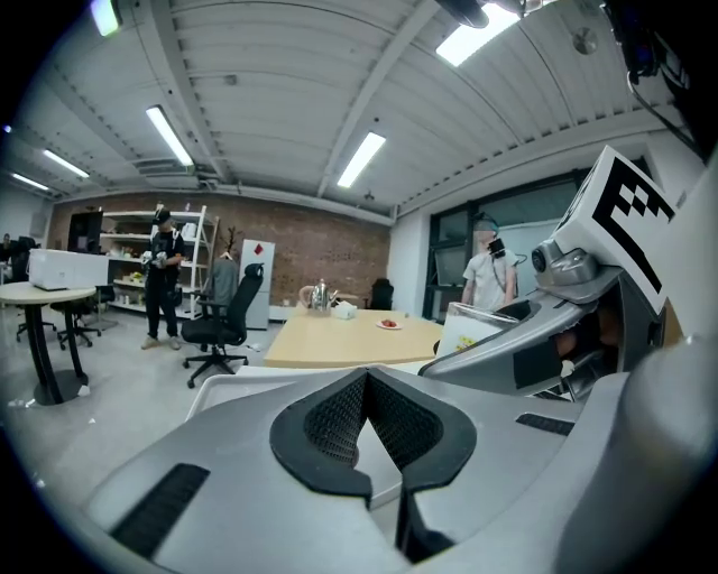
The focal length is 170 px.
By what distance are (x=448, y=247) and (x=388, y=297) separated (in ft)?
5.506

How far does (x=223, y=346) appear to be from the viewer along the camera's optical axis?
123.5 cm

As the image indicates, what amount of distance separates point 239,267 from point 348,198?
8.739ft

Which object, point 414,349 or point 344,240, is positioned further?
point 344,240

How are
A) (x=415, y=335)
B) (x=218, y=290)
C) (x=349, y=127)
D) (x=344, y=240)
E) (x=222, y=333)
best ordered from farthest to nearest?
(x=344, y=240) > (x=218, y=290) > (x=349, y=127) > (x=222, y=333) > (x=415, y=335)

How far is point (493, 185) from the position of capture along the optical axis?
189.9cm

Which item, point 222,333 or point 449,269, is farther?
point 449,269

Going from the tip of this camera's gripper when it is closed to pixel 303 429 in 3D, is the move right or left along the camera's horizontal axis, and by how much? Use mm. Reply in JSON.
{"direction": "left", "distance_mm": 35}

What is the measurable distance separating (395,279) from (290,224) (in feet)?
8.479

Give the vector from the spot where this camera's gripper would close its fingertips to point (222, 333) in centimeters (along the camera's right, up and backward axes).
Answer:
(-119.2, -35.6, -103.9)

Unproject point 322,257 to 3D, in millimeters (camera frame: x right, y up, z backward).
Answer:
(-898, 583, -3536)

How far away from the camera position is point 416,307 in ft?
10.621

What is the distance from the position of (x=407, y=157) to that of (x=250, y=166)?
2670mm

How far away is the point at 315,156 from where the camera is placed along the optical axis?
220.2 cm

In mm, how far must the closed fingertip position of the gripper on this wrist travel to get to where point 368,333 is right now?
702

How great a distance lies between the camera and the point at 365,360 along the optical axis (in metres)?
0.488

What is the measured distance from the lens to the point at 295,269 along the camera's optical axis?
331.7 cm

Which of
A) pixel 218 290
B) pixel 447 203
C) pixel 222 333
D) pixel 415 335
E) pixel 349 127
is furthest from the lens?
pixel 447 203

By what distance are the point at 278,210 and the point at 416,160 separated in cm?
272.6

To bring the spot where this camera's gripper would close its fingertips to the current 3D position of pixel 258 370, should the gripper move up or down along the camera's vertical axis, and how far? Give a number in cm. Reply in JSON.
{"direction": "down", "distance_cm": 14.2}

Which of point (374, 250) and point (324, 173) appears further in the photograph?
point (374, 250)

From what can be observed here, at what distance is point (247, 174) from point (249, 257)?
1740 millimetres

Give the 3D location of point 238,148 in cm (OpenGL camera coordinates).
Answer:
(-193.9, 209.5, -182.8)

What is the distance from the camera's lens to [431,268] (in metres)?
3.291

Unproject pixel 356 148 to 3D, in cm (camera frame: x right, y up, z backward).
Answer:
(-12.0, 190.8, -200.8)

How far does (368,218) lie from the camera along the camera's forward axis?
3.680 meters

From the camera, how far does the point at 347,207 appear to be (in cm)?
333.2
